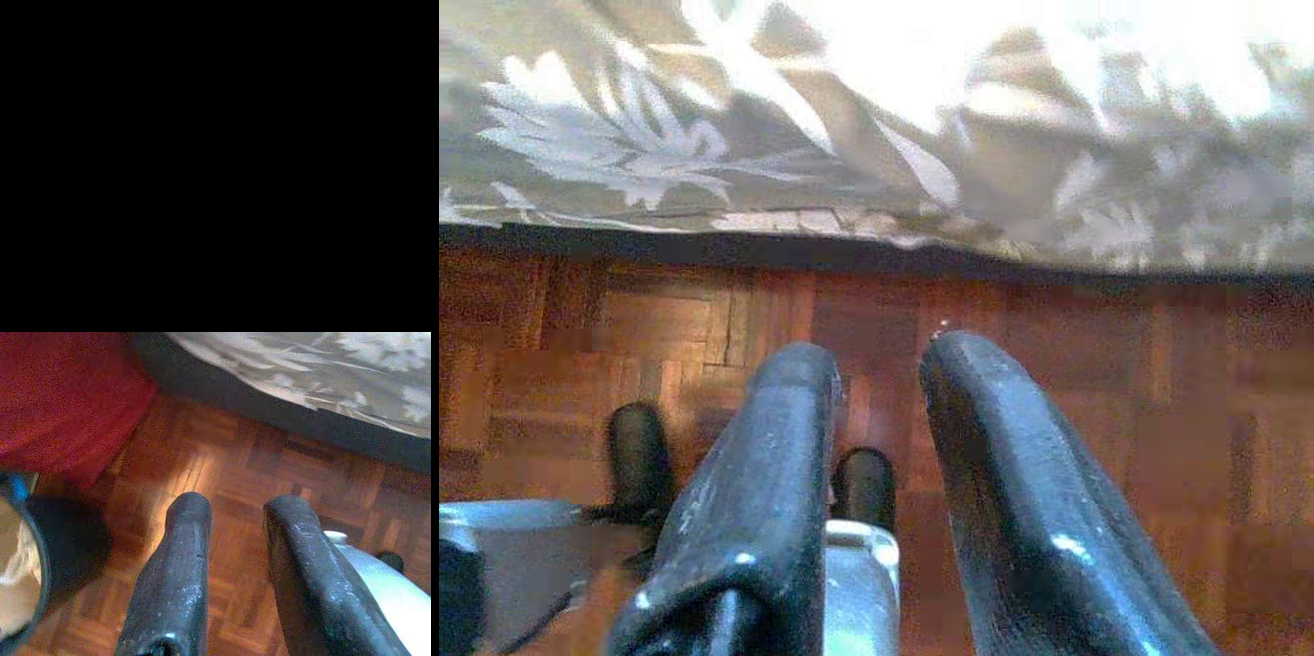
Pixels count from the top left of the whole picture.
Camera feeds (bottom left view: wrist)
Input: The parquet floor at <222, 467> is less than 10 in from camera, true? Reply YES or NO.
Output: NO
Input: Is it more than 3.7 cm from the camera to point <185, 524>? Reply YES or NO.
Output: YES
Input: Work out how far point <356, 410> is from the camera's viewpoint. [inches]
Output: About 16.1 in from the camera.
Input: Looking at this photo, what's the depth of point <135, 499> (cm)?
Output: It's 68.2 cm away.
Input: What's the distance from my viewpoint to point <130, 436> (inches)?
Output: I'd estimate 26.4 in.
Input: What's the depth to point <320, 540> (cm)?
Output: About 6.8 cm.
